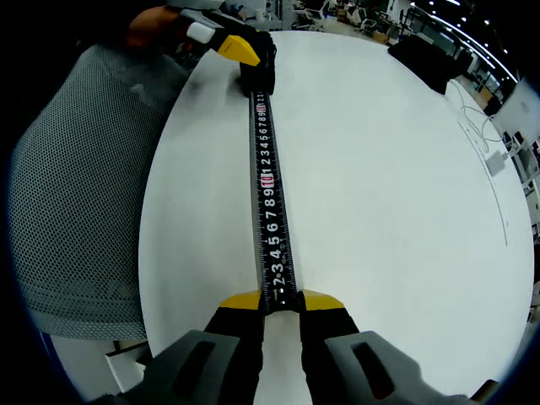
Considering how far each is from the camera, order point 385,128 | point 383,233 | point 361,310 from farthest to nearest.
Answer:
point 385,128 > point 383,233 > point 361,310

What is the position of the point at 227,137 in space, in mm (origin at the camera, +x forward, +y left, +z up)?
(182, 54, 77)

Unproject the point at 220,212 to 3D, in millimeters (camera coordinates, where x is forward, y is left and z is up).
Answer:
(151, 48, -4)

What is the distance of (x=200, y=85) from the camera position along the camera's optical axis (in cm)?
23.3

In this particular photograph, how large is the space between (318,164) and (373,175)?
0.191 ft

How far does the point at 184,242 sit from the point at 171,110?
0.208 m

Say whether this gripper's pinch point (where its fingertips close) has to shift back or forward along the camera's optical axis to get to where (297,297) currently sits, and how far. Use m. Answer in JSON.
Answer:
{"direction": "back", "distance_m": 0.019}

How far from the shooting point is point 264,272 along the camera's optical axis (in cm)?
11.3

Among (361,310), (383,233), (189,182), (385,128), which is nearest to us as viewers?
(361,310)

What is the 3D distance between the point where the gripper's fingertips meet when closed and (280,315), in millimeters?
21

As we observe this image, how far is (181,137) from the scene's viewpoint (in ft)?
0.612

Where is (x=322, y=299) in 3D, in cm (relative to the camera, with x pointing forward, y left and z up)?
(9.0, -2.6, -5.2)

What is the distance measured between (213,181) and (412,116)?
30.7 cm

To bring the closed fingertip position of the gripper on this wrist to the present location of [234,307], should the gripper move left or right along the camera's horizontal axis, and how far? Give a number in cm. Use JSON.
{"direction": "left", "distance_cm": 2.6}

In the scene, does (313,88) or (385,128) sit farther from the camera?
(313,88)

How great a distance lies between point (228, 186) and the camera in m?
0.159

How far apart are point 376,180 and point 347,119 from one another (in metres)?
0.087

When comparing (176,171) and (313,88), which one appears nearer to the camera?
(176,171)

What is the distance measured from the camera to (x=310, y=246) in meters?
0.138

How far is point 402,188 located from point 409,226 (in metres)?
0.041

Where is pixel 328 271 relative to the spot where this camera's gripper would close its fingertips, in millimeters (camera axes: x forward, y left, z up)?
(5, -37, 12)

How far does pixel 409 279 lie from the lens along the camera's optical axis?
0.122 meters

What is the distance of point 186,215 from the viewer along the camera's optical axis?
151mm

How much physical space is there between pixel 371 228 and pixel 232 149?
154 millimetres

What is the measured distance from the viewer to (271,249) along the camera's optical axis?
0.121 metres

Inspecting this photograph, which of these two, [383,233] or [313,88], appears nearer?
[383,233]

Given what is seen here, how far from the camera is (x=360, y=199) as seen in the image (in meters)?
0.151
